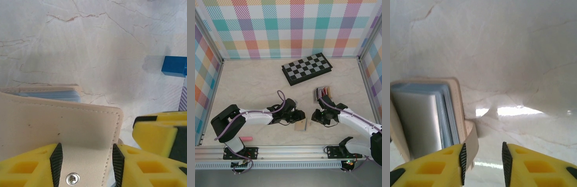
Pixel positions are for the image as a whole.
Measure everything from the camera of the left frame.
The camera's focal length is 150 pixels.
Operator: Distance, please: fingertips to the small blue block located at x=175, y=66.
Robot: Roughly 10.6 in.
